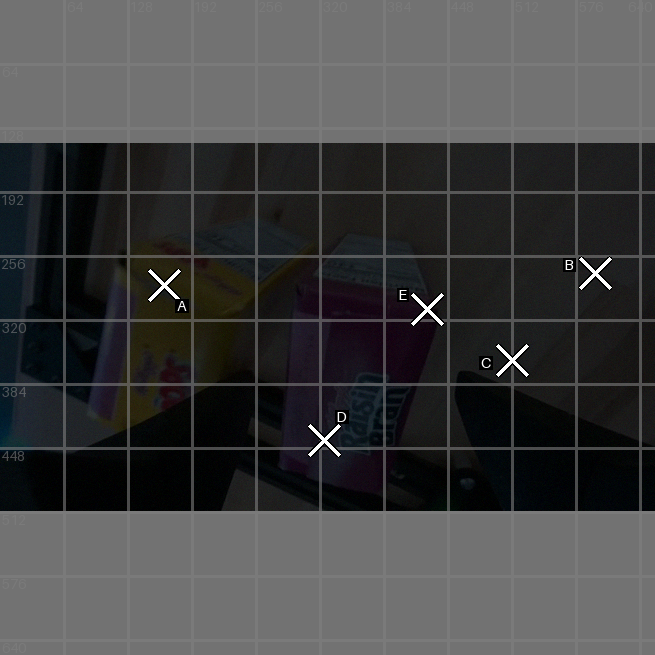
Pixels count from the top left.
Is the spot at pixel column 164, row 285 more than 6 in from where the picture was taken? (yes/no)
no
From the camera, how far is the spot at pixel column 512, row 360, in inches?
Estimated at 8.8 in.
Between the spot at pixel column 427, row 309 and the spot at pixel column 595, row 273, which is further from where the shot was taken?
The farther one is the spot at pixel column 595, row 273.
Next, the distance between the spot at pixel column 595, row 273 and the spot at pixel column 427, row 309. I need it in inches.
6.7 in or so.
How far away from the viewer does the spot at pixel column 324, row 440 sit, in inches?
I'd say 4.3 in.
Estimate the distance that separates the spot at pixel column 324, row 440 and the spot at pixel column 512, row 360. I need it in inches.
About 6.7 in.
